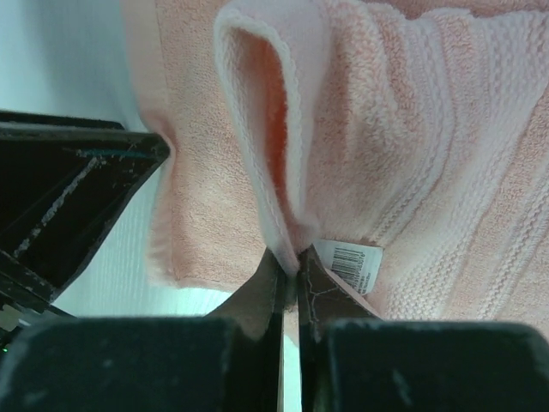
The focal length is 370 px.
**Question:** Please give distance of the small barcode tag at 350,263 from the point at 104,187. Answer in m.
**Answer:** 0.114

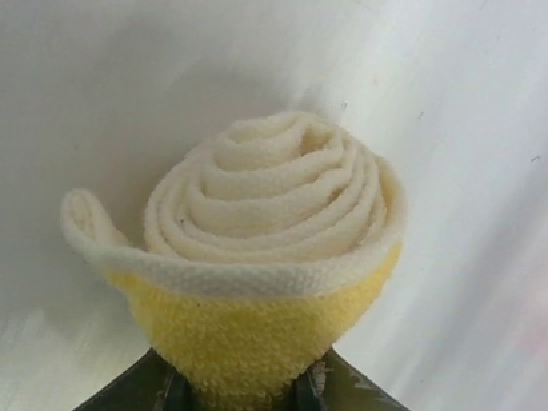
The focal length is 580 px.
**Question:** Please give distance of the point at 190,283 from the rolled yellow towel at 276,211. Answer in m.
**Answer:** 0.024

